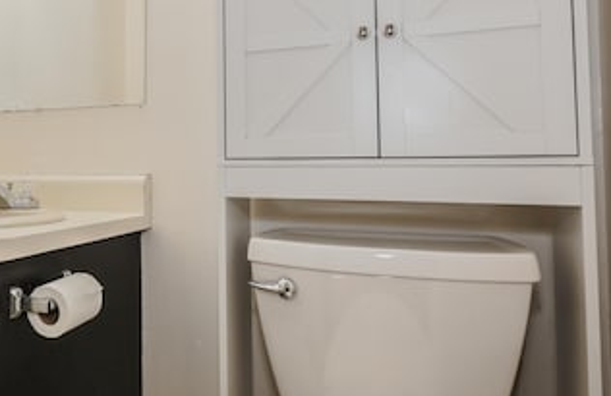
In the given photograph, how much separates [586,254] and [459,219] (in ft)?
0.99

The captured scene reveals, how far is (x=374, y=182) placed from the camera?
1.09m

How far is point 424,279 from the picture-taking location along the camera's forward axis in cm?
105

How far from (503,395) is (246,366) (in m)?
0.51

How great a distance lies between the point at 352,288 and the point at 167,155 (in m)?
0.57

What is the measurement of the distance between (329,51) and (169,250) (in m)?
0.62

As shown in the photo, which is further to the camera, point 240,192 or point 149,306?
point 149,306

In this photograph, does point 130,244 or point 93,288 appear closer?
point 93,288

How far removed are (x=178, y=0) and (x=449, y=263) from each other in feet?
2.80

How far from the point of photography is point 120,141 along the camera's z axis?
4.53ft

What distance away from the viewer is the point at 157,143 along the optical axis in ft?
4.46

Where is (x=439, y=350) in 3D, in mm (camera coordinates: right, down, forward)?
(213, 252, 1061)

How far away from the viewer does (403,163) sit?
108 centimetres

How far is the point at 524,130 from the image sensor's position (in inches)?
40.6

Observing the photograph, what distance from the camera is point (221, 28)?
113 centimetres

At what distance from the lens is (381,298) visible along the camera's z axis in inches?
42.0

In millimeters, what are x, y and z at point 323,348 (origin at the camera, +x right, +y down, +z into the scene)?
(22, 272, 1102)

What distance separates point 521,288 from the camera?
1.05m

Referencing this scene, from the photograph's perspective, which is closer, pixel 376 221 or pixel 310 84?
pixel 310 84

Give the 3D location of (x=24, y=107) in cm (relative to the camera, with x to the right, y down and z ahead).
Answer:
(-78, -25, 144)

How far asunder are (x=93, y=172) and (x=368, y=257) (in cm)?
75
